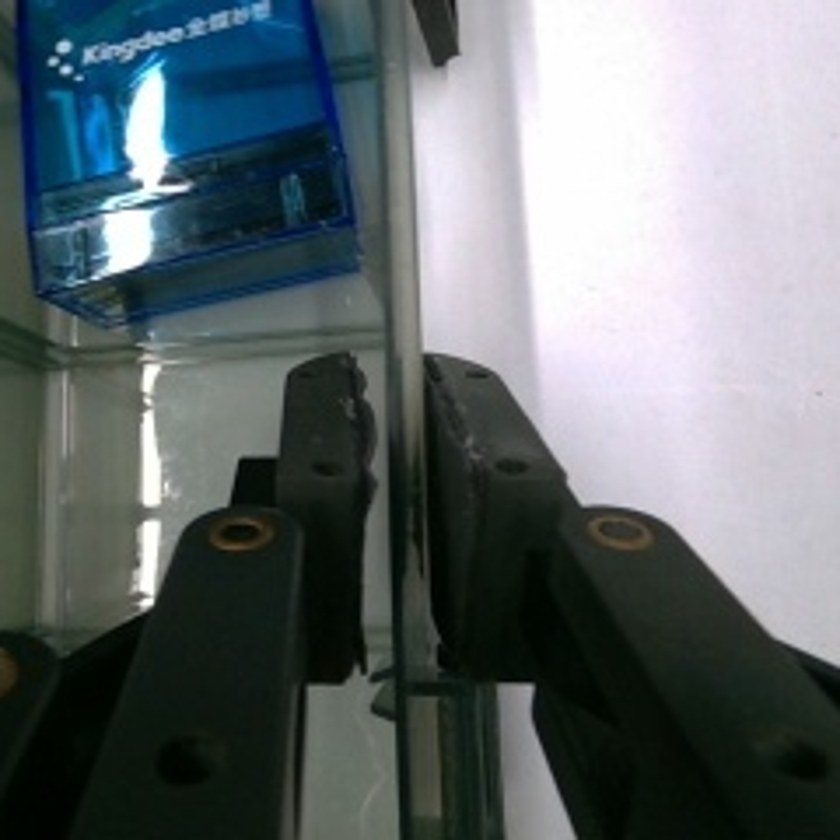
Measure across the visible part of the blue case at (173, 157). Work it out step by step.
True span ≈ 4.9 cm
Opposite edges: (25, 167), (340, 146)
Apparent span = √((340 - 25)² + (167 - 146)²) = 316 px
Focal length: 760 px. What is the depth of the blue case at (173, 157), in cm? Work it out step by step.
Depth = focal length × true span / apparent span = 760 × 4.9 / 316 = 11.8 cm
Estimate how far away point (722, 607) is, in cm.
6.2
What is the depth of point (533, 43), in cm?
12.9
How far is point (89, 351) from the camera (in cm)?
13.5
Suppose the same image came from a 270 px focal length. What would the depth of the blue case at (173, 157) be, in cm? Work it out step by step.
Depth = focal length × true span / apparent span = 270 × 4.9 / 316 = 4.2 cm
